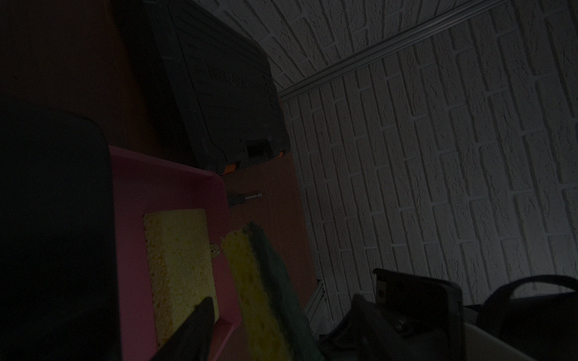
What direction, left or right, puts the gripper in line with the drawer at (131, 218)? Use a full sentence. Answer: Measured against the claw, the drawer at (131, 218) lies left.
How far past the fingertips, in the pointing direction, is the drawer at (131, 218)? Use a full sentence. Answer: In the gripper's forward direction, the gap from the tips to the drawer at (131, 218) measures 6.7 cm.
